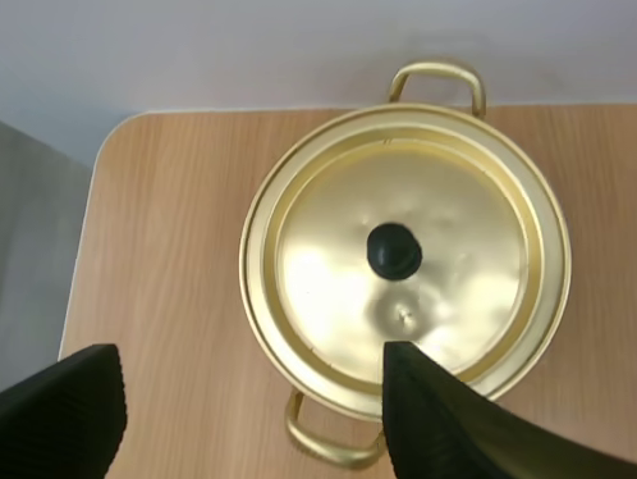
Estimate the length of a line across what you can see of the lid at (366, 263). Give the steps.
True size ~ 16.9 cm
Opposite edges: (243, 287), (564, 227)
Size in pixels = sqrt((564 - 243)**2 + (287 - 227)**2) = 327 px
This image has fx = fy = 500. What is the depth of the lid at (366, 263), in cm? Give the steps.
Depth = focal length * true size / size in pixels = 500 * 16.9 / 327 = 25.8 cm
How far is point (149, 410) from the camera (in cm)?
35.4
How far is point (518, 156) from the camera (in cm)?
25.7
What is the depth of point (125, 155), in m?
0.411
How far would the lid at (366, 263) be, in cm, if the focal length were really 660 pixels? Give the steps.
Depth = focal length * true size / size in pixels = 660 * 16.9 / 327 = 34.1 cm
